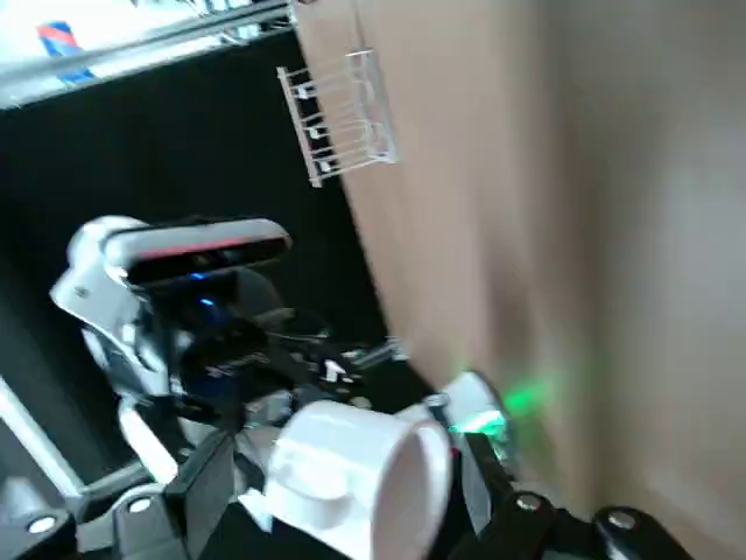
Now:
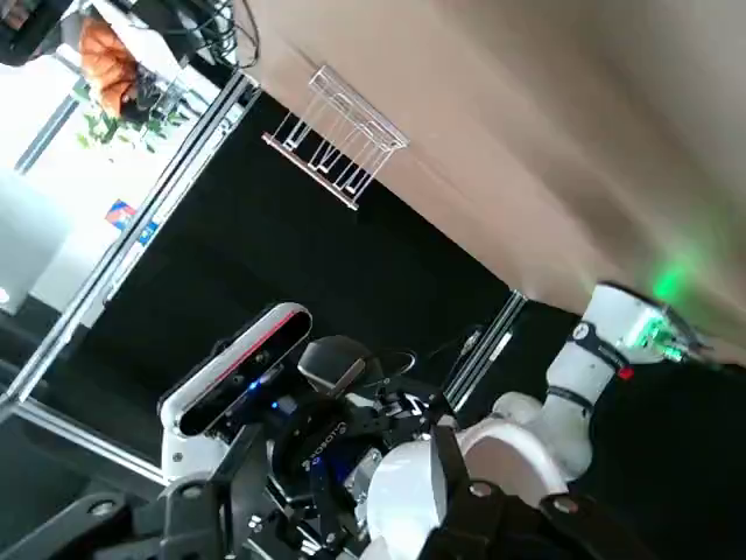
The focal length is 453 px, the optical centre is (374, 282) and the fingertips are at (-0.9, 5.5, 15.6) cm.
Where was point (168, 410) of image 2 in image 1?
[121, 246]
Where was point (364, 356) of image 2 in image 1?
[292, 307]
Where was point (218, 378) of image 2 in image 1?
[185, 244]
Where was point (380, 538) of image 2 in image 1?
[287, 466]
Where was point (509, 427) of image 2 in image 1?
[434, 433]
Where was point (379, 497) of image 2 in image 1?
[303, 439]
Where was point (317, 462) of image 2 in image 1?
[229, 375]
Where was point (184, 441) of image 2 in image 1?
[108, 282]
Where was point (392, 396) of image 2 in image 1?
[314, 355]
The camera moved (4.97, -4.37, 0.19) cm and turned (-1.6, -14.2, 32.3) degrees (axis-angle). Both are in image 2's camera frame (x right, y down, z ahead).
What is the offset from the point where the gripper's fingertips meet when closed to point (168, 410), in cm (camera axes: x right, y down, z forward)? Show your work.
In image 1: (121, 246)
Lens distortion: small
Without the rotation = (121, 246) rotated by (1.6, 14.2, -32.3) degrees = (262, 336)
Shift in x = 262 − 168 = 94 px
Pixels from centre = 262 − 374 = -112 px
Depth = (focal length × move right − pixels from centre × move ahead) ÷ shift = (453 × 4.97 − (-112) × 0.19) ÷ 94 = (2251.41 − (-21.28)) ÷ 94 = 2272.69 ÷ 94 = 24.2 cm
Right of the camera ≈ -11.1 cm
Down from the camera ≈ 6.9 cm
From the fingertips = (right, down, depth) − fingertips = (-11.1, 6.9, 24.2) − (-0.9, 5.5, 15.6) = (-10.2, 1.4, 8.6) cm
Between the fingers? no
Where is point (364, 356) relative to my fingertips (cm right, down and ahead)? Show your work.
In image 1: (292, 307)
Lens distortion: small
Without the rotation = (292, 307) rotated by (1.6, 14.2, -32.3) degrees = (422, 303)
Shift in x = 422 − 364 = 58 px
Pixels from centre = 422 − 374 = 48 px
Depth = (focal length × move right − pixels from centre × move ahead) ÷ shift = (453 × 4.97 − 48 × 0.19) ÷ 58 = (2251.41 − 9.12) ÷ 58 = 2242.29 ÷ 58 = 38.7 cm
Right of the camera = (x − centre x) × depth ÷ focal length = (364 − 374) × 38.7 ÷ 453 = -0.9 cm
Down from the camera = (y − centre y) × depth ÷ focal length = (356 − 282) × 38.7 ÷ 453 = 6.3 cm
From the fingertips = (right, down, depth) − fingertips = (-0.9, 6.3, 38.7) − (-0.9, 5.5, 15.6) = (0.0, 0.8, 23.1) cm
Between the fingers? no
